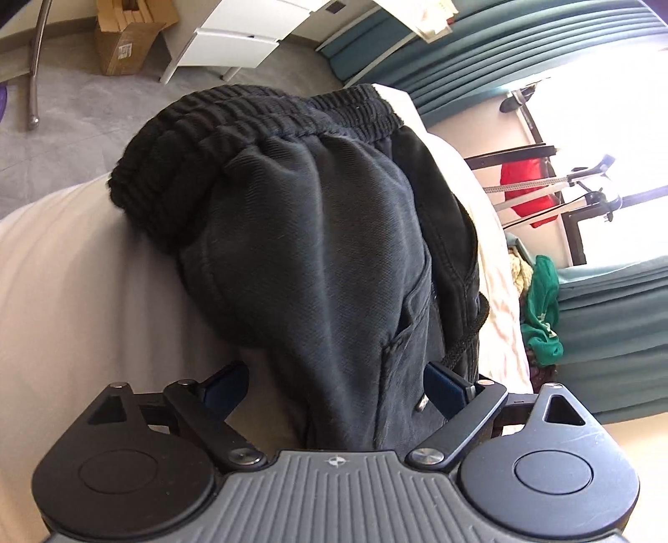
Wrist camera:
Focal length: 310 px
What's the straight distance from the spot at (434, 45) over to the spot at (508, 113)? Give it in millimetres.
550 millimetres
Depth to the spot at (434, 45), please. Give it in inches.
48.1 inches
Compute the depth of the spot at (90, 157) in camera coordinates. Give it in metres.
0.585 metres
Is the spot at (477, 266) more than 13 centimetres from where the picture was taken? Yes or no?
yes
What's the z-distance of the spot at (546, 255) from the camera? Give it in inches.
59.5 inches
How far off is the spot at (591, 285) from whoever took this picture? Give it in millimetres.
1314 millimetres
